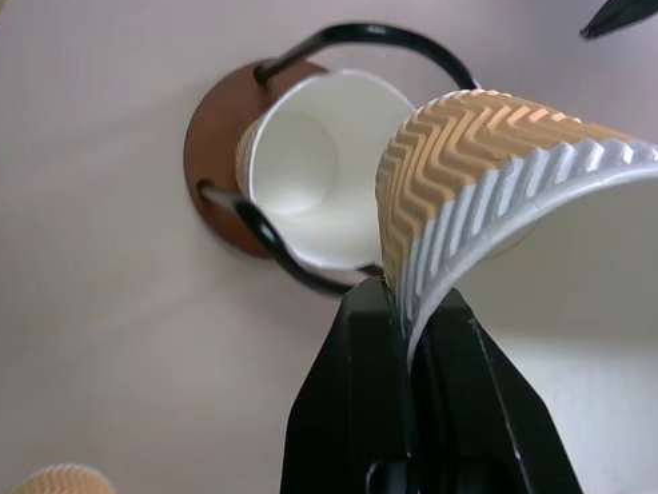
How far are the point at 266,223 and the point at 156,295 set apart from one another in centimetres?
12.6

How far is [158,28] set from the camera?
25.6 cm

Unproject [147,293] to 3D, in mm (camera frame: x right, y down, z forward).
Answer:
(-98, 25, 285)

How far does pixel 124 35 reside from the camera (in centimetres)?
25.1

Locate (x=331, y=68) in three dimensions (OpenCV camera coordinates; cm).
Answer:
(0.2, -10.0, 29.2)

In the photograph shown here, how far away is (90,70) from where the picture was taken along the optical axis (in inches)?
9.81

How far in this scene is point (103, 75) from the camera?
25.2cm

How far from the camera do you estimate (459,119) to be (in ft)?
0.312

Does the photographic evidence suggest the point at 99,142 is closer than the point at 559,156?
No

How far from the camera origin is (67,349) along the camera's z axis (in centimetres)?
27.4

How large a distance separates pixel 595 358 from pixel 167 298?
23.1 centimetres

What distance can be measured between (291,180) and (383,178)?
7.29 inches

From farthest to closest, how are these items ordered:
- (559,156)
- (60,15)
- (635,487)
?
(60,15), (635,487), (559,156)

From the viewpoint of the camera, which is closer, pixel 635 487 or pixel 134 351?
pixel 635 487

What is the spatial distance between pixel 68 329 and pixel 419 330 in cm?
25.0

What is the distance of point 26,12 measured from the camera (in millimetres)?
235

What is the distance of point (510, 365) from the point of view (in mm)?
67

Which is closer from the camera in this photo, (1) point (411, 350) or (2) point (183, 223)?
(1) point (411, 350)

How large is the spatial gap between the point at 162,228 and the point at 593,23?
0.219 metres

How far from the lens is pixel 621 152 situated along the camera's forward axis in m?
0.066

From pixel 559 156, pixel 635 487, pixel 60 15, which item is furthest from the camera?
pixel 60 15

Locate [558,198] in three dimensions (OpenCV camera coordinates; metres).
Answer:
(0.029, -0.006, 0.065)
